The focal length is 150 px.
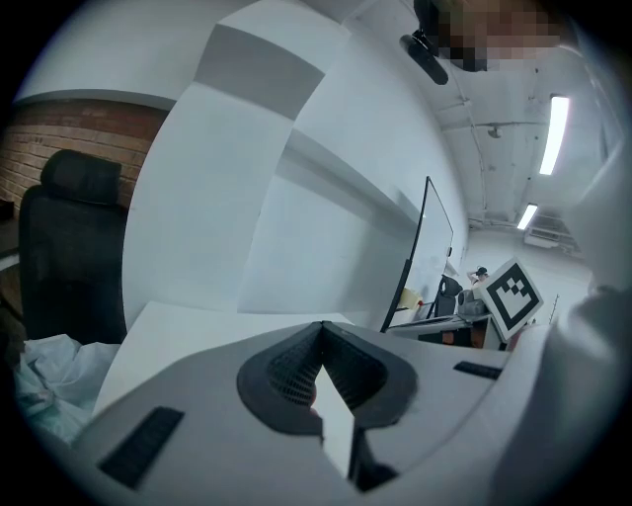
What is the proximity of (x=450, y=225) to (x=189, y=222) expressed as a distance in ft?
6.876

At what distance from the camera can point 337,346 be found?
8.0 cm

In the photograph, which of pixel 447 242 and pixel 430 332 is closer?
pixel 430 332

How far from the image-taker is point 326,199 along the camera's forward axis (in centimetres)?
77.7

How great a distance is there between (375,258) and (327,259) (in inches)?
18.16

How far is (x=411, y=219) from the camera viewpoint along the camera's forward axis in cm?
103.3

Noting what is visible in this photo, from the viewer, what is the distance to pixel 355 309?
1104 mm

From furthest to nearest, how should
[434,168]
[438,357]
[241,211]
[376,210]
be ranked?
[434,168] → [376,210] → [241,211] → [438,357]

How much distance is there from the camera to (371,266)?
1.097 m

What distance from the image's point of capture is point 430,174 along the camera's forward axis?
1158mm

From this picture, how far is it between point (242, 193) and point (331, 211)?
1.658 feet

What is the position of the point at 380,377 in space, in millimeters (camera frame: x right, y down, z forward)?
(27, 54, 50)

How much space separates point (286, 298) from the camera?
0.777m

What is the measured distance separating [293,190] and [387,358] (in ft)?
2.383

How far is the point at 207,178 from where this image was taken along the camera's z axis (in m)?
0.349

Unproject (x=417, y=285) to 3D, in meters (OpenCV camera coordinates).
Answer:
(0.719, 0.240, 0.942)

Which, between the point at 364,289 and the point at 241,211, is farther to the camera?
the point at 364,289

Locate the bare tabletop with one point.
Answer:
(178, 326)
